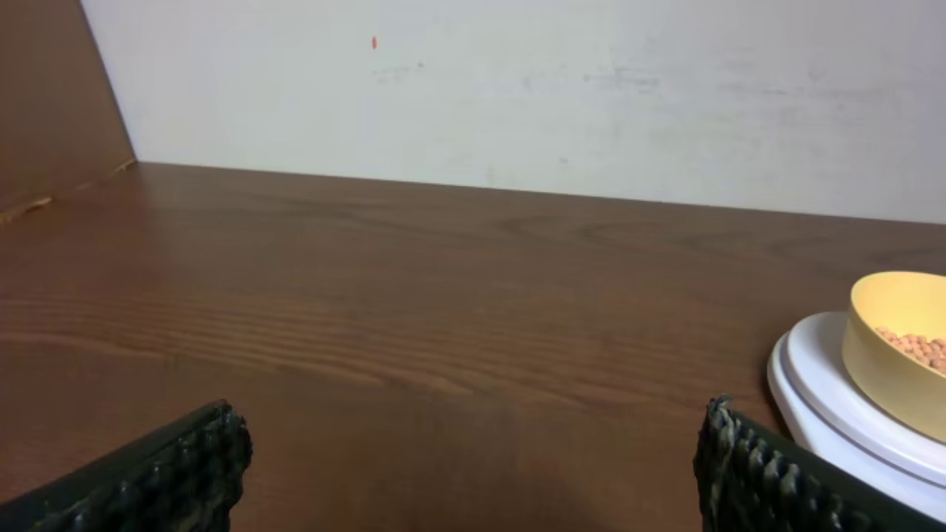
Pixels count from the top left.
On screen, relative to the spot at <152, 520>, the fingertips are higher.
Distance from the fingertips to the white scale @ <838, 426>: 27.9 cm.
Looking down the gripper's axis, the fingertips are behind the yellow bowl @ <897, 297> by 20.4 cm.
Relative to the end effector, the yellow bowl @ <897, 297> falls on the right.
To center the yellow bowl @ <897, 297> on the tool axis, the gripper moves 28.0 cm to the right and 8.6 cm down.
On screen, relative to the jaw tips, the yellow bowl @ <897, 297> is higher.
